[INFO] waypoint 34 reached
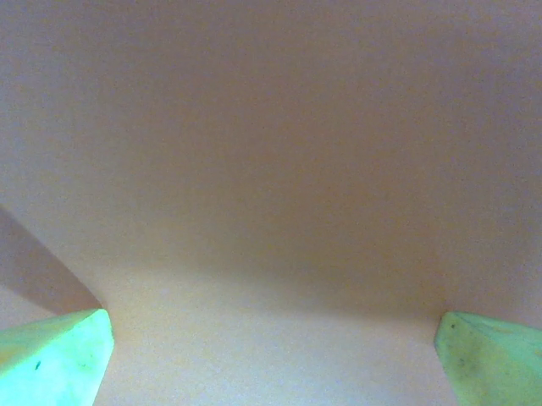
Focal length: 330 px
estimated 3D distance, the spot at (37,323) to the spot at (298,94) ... 8 centimeters
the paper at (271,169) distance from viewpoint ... 8 centimeters
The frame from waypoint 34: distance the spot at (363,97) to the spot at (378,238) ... 3 centimeters
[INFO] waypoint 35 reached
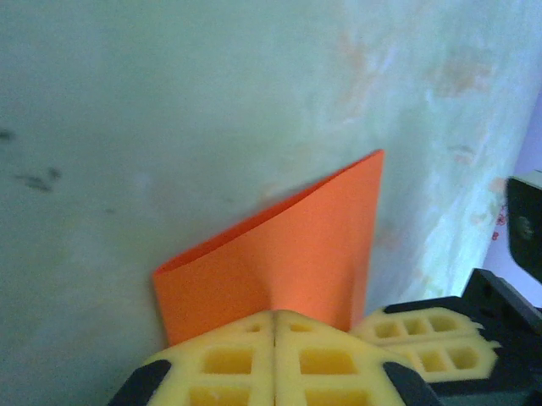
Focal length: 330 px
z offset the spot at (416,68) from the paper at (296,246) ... 3 centimeters
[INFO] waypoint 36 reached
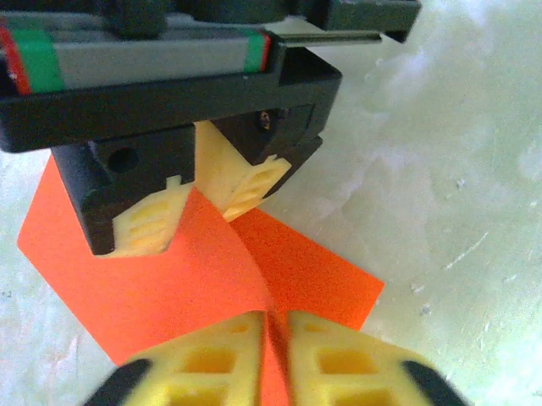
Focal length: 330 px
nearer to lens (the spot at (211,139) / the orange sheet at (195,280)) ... the spot at (211,139)
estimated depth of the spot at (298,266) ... 13 centimeters
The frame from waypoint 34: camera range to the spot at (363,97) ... 7 centimeters
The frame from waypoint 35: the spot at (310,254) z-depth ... 11 centimeters
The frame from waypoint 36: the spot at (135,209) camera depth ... 8 centimeters
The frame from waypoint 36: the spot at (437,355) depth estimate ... 10 centimeters
